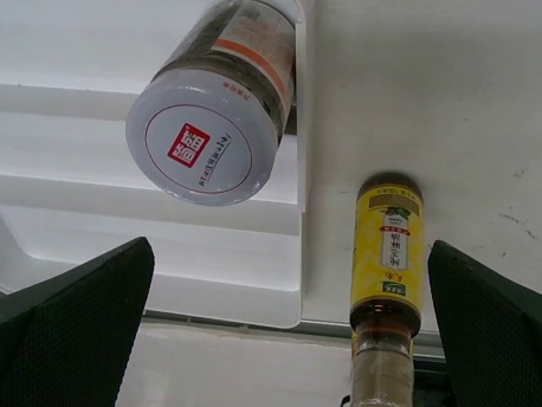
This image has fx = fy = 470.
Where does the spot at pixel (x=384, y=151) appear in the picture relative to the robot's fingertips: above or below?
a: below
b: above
b
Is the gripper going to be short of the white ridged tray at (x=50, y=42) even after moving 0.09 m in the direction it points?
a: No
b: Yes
b
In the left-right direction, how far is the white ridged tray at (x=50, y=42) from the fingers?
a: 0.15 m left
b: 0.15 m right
a
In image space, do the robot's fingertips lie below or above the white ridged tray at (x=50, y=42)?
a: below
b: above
a
